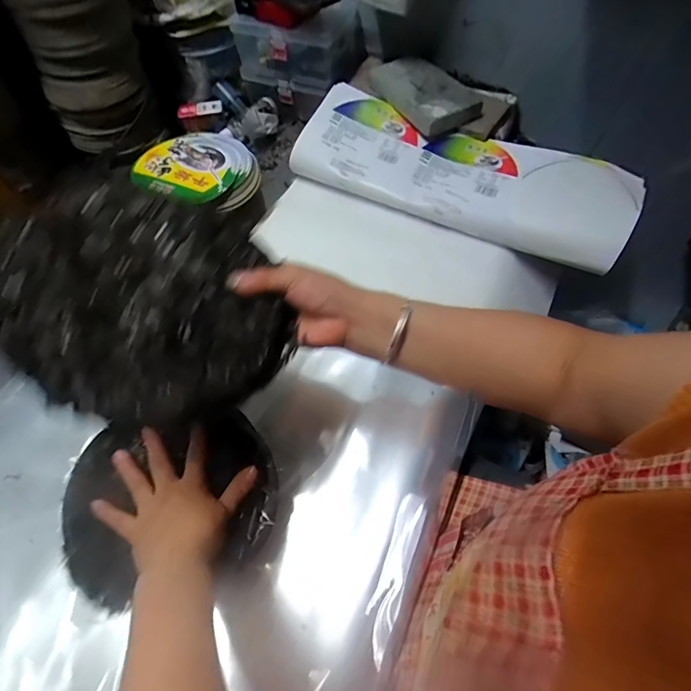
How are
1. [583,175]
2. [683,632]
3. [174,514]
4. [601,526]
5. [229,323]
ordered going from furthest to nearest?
1. [583,175]
2. [174,514]
3. [229,323]
4. [601,526]
5. [683,632]

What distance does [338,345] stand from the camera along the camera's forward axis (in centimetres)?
36.8

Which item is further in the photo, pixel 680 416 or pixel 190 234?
pixel 190 234

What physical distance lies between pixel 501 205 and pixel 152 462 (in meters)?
0.546

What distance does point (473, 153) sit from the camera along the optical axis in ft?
2.055

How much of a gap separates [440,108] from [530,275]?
27.5 centimetres

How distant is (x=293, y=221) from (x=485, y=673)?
2.100ft

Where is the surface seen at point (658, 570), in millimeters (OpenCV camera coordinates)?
(144, 104, 191)

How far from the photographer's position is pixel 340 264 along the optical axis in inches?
28.29

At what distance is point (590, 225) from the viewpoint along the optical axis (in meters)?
0.560

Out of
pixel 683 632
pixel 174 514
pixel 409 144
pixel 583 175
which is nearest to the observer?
pixel 683 632

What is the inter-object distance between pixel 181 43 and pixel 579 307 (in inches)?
36.99

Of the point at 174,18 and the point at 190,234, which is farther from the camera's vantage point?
the point at 174,18

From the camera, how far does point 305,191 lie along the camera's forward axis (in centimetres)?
67.5

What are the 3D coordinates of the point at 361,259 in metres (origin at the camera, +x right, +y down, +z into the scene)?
(0.027, -0.145, 0.698)

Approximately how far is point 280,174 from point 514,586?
64.1cm

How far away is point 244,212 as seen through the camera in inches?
25.26

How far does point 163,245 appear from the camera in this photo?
335mm

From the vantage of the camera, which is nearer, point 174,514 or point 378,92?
point 174,514

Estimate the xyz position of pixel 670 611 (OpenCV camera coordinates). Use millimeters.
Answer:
(139, 114, 178)

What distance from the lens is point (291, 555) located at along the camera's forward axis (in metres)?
0.564

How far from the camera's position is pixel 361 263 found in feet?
2.307

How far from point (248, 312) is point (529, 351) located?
23.1cm
